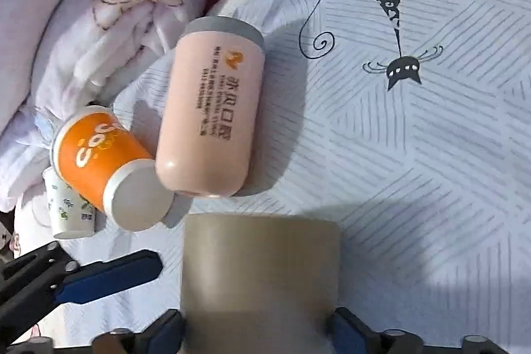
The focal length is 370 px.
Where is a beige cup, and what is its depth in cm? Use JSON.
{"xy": [257, 277], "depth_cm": 11.5}
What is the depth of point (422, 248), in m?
0.17
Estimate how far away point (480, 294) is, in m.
0.14
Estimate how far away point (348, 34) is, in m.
0.20
